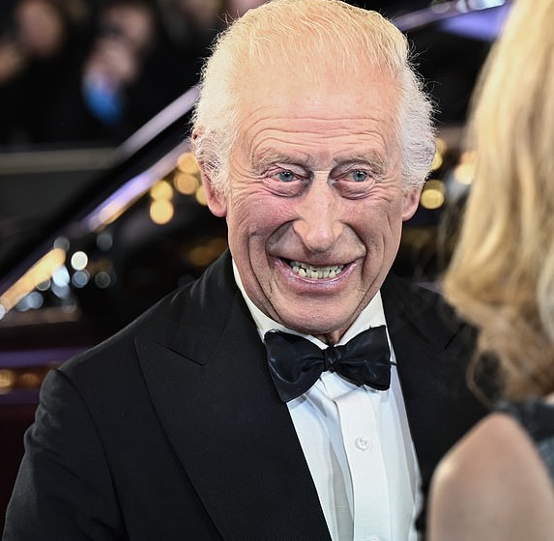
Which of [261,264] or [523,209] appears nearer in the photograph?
[523,209]

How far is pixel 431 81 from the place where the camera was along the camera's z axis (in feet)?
8.58

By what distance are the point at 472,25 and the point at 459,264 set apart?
195cm

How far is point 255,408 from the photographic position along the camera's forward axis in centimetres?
176

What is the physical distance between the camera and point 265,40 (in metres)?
1.72

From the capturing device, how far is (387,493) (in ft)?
5.69

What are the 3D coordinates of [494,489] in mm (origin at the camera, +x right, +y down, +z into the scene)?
(211, 212, 1085)

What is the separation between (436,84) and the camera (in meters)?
2.85

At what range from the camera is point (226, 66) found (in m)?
1.75

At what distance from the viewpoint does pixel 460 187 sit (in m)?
2.99

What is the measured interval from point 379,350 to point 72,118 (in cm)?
627

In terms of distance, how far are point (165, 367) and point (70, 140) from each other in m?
6.27

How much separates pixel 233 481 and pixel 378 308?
1.31 feet

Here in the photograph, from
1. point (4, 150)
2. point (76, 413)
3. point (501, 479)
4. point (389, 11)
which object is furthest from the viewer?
point (4, 150)

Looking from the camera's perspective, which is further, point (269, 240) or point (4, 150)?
point (4, 150)

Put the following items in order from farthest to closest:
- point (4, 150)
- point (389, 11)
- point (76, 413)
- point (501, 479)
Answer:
point (4, 150) > point (389, 11) > point (76, 413) > point (501, 479)

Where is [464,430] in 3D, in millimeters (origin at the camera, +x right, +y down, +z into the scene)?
(302, 257, 1801)

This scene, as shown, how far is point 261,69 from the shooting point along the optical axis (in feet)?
5.59

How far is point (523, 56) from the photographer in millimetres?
1138

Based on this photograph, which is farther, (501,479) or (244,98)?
(244,98)

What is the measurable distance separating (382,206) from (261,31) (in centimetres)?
33

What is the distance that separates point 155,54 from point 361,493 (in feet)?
21.0

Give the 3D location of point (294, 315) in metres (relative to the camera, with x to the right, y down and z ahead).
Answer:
(0.03, 0.07, 1.76)
